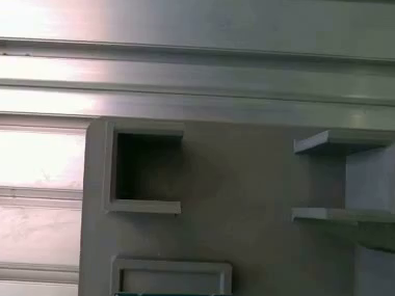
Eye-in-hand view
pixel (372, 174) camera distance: 20 cm.
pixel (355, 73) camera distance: 24 cm.
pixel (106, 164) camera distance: 17 cm.
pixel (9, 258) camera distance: 20 cm.
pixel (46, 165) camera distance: 21 cm.
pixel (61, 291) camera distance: 20 cm.
